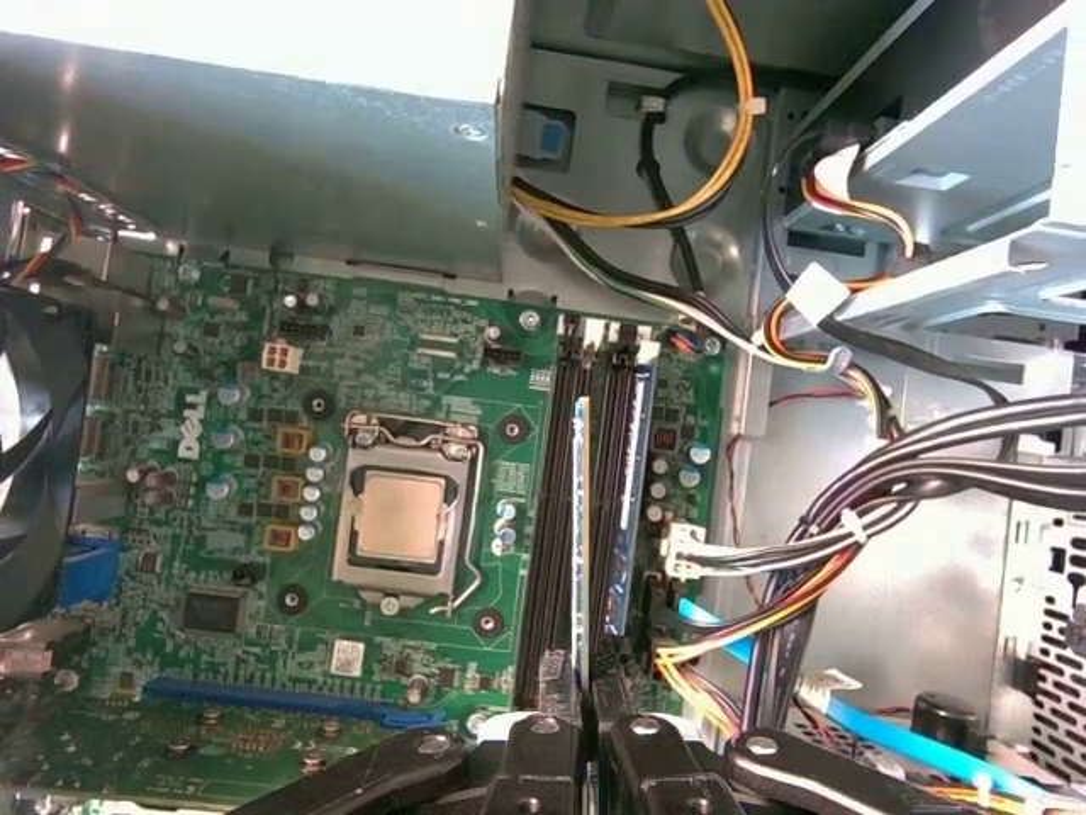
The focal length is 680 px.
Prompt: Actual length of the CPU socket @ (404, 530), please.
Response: That's around 0.071 m.

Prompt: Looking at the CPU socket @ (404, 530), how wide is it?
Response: 0.050 m wide.

